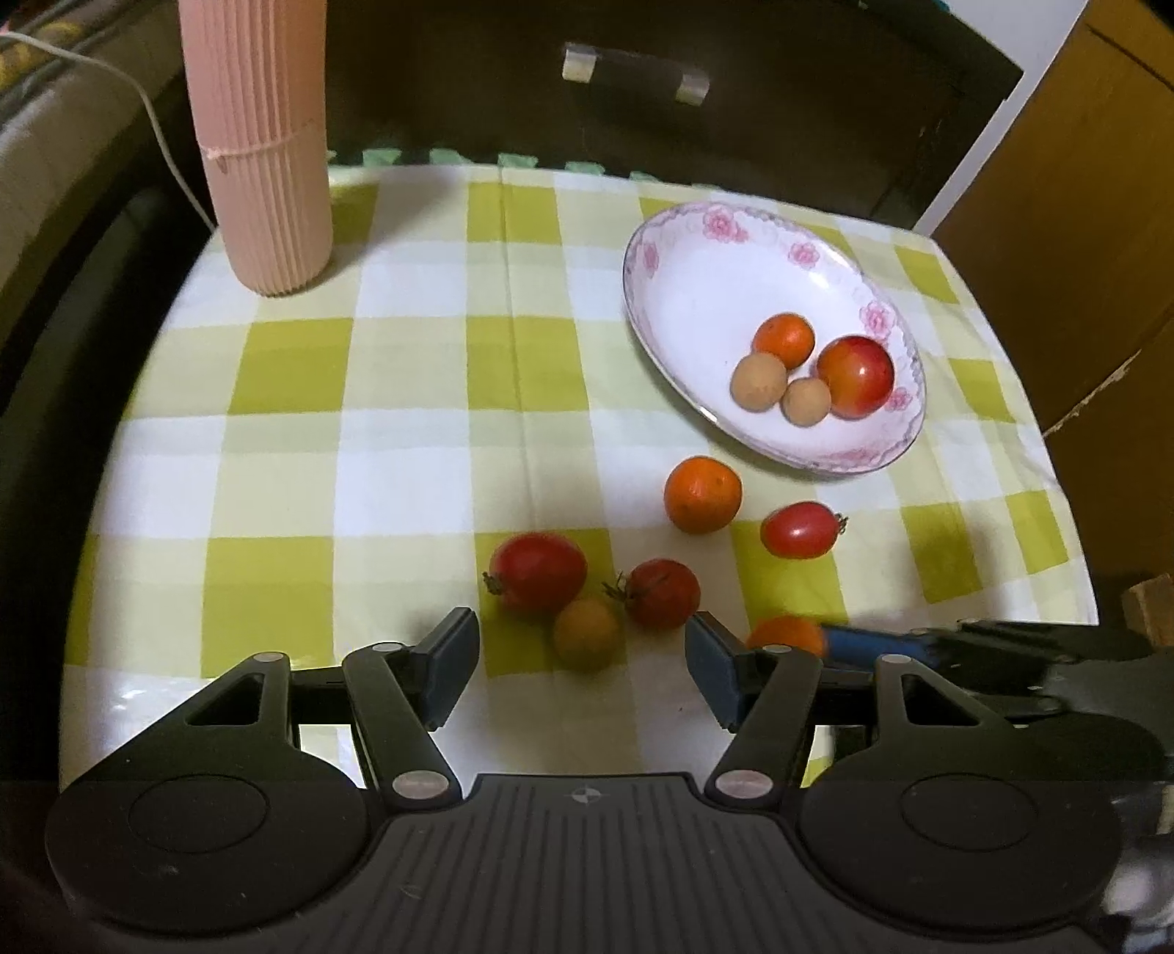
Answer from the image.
### If the photo were rotated 90 degrees clockwise, which would be further right: the pink ribbed cylinder at <257, 139> or the longan?
The pink ribbed cylinder.

### To place a cup beside the longan on the side away from the pink ribbed cylinder at <257, 139>, should it go right or left of the longan in the image?
Right.

### From the camera's view, a person staring at the longan hears 'look at the pink ribbed cylinder at <257, 139>'. Which way do they turn, left or right?
Left.

